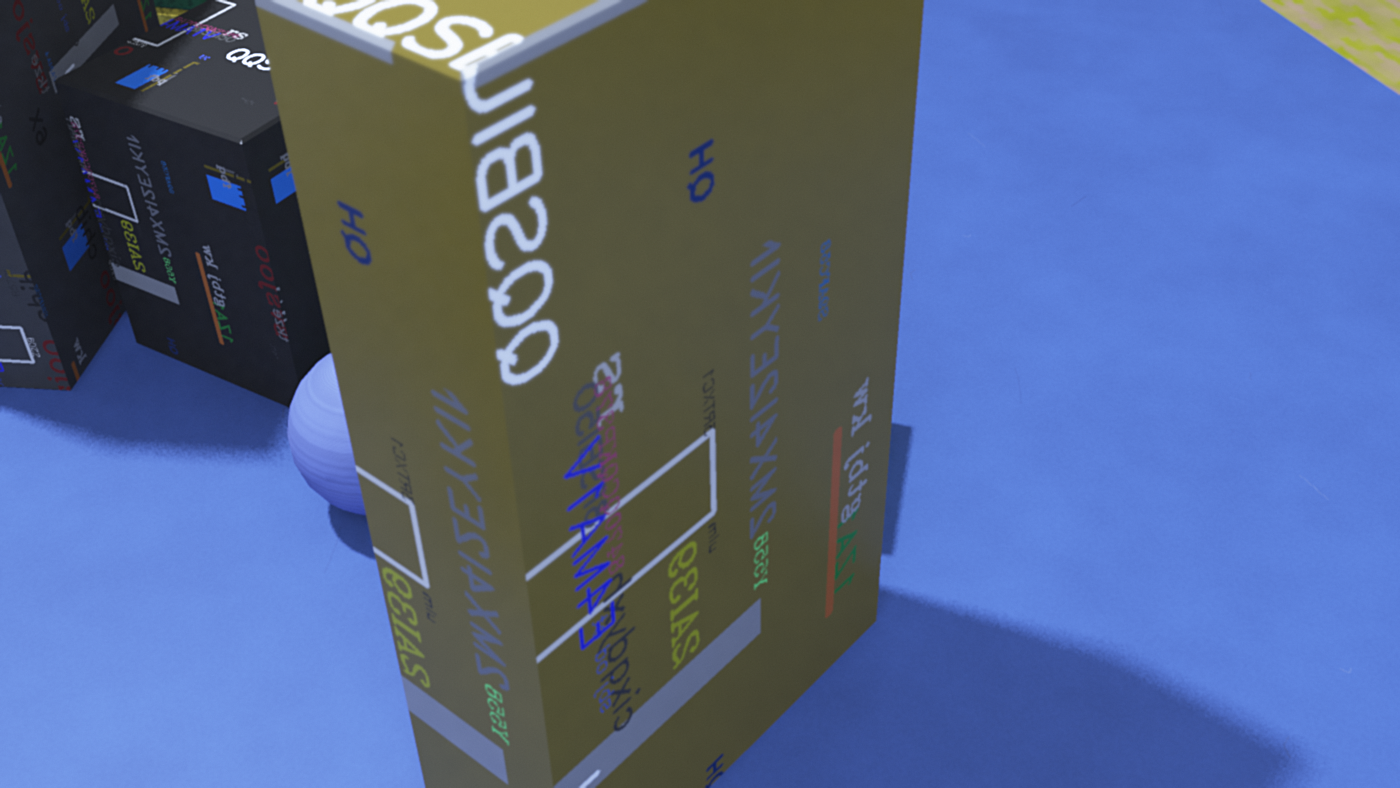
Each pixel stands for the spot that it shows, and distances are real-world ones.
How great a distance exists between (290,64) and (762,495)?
0.111 meters

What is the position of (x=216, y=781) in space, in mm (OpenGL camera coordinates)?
(-94, -75, -296)

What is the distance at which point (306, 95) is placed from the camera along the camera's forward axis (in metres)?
0.189

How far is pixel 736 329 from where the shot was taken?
0.232 metres

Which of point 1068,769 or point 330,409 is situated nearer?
point 1068,769

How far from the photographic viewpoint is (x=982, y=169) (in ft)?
1.537

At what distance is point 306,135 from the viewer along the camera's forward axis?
0.635 ft

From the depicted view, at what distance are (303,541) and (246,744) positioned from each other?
0.188ft

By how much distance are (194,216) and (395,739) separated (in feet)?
0.447

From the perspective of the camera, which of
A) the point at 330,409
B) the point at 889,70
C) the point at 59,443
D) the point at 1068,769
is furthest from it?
the point at 59,443

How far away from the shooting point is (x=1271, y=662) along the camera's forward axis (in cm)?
31.4

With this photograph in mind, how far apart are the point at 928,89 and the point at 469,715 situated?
32.1 centimetres

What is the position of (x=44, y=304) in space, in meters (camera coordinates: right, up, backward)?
(-0.161, 0.022, -0.376)

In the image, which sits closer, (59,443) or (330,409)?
(330,409)

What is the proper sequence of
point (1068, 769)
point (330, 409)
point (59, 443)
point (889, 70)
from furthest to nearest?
point (59, 443), point (330, 409), point (1068, 769), point (889, 70)

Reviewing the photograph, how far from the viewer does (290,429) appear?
1.106ft

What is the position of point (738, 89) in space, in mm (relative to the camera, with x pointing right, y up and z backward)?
(5, 41, -207)

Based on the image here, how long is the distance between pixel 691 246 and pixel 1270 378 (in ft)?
0.744

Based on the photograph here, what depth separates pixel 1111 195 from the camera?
17.93 inches

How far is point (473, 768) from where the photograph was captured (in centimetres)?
26.3

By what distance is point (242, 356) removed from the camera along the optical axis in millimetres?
382

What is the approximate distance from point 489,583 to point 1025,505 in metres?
0.167

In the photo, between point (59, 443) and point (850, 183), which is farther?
point (59, 443)
